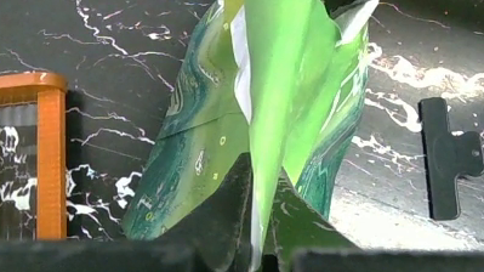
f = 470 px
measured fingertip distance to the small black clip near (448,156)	11.1 in.
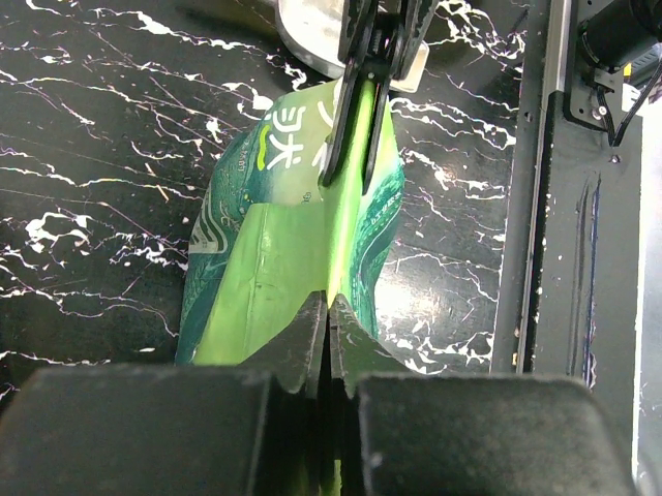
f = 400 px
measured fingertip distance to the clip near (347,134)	2.5 in.
